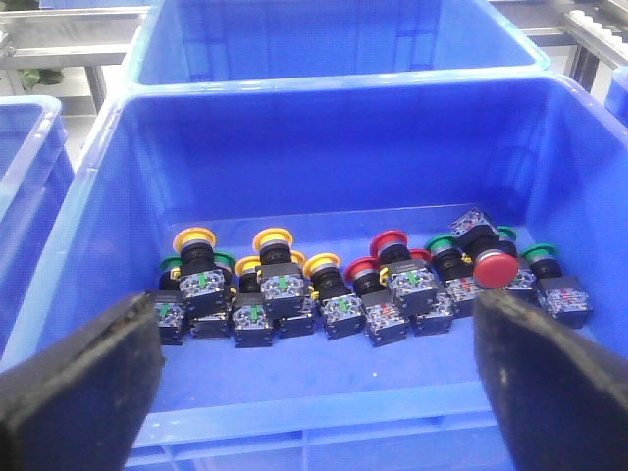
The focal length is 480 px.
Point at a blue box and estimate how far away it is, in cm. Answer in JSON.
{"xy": [212, 43], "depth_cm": 73.1}
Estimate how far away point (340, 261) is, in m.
0.47
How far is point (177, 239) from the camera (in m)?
0.44
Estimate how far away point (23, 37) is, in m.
1.01
